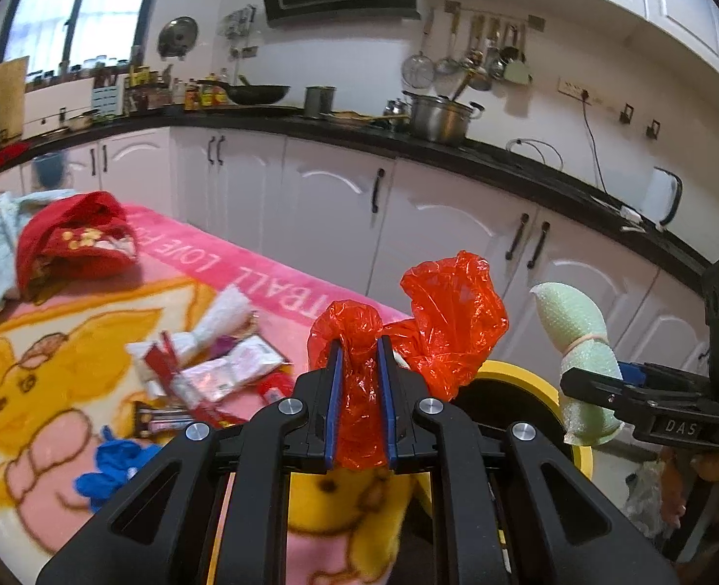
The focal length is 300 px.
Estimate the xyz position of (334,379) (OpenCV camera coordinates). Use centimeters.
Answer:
(-0.8, 2.8, 9.3)

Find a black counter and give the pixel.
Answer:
(504,157)

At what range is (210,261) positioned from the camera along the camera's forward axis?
41.7 centimetres

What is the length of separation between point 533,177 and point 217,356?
0.782 meters

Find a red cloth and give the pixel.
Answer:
(74, 240)

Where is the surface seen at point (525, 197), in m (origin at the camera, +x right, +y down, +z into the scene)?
(0.391, -0.218, 0.604)

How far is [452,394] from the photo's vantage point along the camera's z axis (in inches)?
4.99

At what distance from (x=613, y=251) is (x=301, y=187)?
935 millimetres

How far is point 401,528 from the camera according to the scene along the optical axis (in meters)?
0.173

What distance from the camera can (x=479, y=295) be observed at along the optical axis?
137mm

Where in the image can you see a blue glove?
(109,466)

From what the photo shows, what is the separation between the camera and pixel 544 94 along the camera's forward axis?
82.3cm

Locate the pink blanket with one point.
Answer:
(65,407)

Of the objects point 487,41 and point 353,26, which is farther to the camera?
point 353,26

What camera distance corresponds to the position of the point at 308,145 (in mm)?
841

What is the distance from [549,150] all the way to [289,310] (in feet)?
3.546

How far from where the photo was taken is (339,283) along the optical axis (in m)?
1.018

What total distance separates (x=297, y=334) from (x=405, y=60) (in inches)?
50.49

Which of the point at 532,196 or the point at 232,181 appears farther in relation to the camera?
the point at 232,181

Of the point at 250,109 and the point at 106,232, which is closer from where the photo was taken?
the point at 106,232

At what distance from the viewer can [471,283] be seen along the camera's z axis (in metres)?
0.138

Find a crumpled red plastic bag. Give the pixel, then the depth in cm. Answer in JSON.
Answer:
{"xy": [448, 314], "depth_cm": 13.7}
